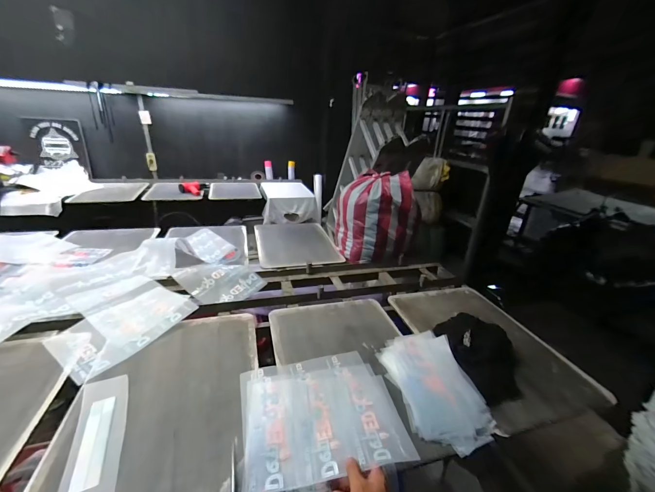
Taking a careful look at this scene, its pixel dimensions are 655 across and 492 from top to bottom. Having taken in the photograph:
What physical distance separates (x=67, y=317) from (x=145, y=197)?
1.74m

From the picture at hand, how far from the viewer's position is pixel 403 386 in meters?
0.73

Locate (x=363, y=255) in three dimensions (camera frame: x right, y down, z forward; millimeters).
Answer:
(173, 46, 1379)

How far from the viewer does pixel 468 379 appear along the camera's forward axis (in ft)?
2.43

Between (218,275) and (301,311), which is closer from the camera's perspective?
(301,311)

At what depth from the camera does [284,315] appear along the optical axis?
1.01 metres

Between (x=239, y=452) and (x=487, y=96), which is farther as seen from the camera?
(x=487, y=96)

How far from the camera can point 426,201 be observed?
2462mm

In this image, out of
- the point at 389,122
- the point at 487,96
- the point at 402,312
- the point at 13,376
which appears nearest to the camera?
the point at 13,376

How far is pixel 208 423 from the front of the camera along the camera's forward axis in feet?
2.08

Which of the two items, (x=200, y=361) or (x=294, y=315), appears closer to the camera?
(x=200, y=361)

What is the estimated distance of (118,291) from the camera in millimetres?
1030

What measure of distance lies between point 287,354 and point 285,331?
3.68 inches

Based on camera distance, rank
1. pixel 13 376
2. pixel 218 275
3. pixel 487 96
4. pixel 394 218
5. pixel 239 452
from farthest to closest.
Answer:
1. pixel 487 96
2. pixel 394 218
3. pixel 218 275
4. pixel 13 376
5. pixel 239 452

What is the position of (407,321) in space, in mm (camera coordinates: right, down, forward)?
(286, 267, 1014)

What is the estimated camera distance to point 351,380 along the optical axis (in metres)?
0.76

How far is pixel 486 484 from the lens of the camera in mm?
1275

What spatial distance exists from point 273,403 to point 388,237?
2.921ft

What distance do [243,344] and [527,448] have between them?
1.53 meters

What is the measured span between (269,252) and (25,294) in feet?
2.91

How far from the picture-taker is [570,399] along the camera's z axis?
83.1 centimetres

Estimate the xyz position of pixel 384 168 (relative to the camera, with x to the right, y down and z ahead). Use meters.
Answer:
(0.306, -0.413, 1.529)

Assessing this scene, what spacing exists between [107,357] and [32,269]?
0.74 metres
